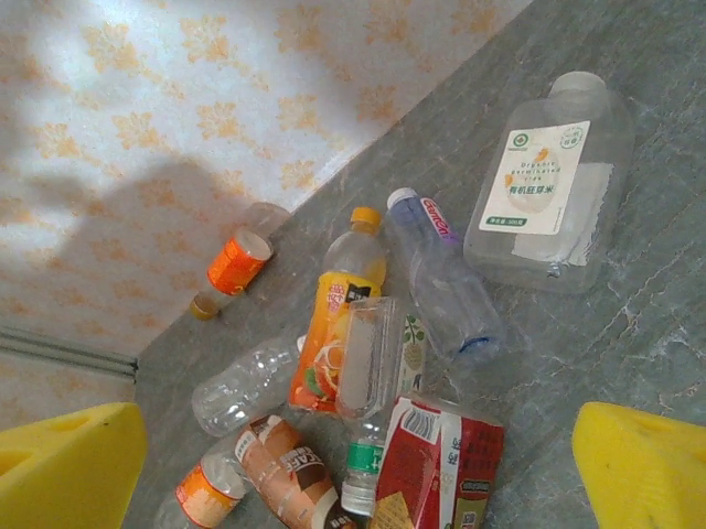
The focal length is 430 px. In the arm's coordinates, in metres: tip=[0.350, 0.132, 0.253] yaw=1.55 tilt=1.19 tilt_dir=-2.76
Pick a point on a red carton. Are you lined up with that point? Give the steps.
Red carton: pixel (442, 454)
Where the gripper would land, going straight down: (653, 490)
Offset right in the picture ≈ -0.090 m
Offset up in the picture ≈ 0.020 m
Picture right, in the arm's axes = (cos(yaw), sin(yaw)) = (cos(1.55), sin(1.55)) = (0.021, 1.000)
Picture up, in the arm's axes = (-sin(yaw), cos(yaw)) = (-1.000, 0.021)
Move = offset right · picture right + offset up · picture up = -0.090 · (0.021, 1.000) + 0.020 · (-1.000, 0.021) = (-0.022, -0.090) m
New position = tip + move = (0.350, 0.132) + (-0.022, -0.090) = (0.328, 0.042) m
Length of the move = √((-0.022)² + (-0.090)²) = 0.093 m
Lined up (within 0.02 m)? 0.093 ≥ 0.02, so no
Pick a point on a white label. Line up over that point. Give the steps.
White label: pixel (527, 197)
Where the gripper would land, going straight down: (653, 490)
Offset right in the picture ≈ -0.007 m
Offset up in the picture ≈ 0.181 m
Picture right, in the arm's axes = (cos(yaw), sin(yaw)) = (cos(1.55), sin(1.55)) = (0.021, 1.000)
Picture up, in the arm's axes = (-sin(yaw), cos(yaw)) = (-1.000, 0.021)
Move = offset right · picture right + offset up · picture up = -0.007 · (0.021, 1.000) + 0.181 · (-1.000, 0.021) = (-0.181, -0.003) m
New position = tip + move = (0.350, 0.132) + (-0.181, -0.003) = (0.169, 0.129) m
Length of the move = √((-0.181)² + (-0.003)²) = 0.181 m
Lined up already (within 0.02 m)? 0.181 ≥ 0.02, so no
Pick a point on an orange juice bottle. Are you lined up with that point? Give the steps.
Orange juice bottle: pixel (354, 261)
Where the gripper would land, going straight down: (653, 490)
Offset right in the picture ≈ -0.174 m
Offset up in the picture ≈ 0.199 m
Picture right, in the arm's axes = (cos(yaw), sin(yaw)) = (cos(1.55), sin(1.55)) = (0.021, 1.000)
Picture up, in the arm's axes = (-sin(yaw), cos(yaw)) = (-1.000, 0.021)
Move = offset right · picture right + offset up · picture up = -0.174 · (0.021, 1.000) + 0.199 · (-1.000, 0.021) = (-0.203, -0.170) m
New position = tip + move = (0.350, 0.132) + (-0.203, -0.170) = (0.147, -0.038) m
Length of the move = √((-0.203)² + (-0.170)²) = 0.265 m
Lined up (within 0.02 m)? 0.265 ≥ 0.02, so no
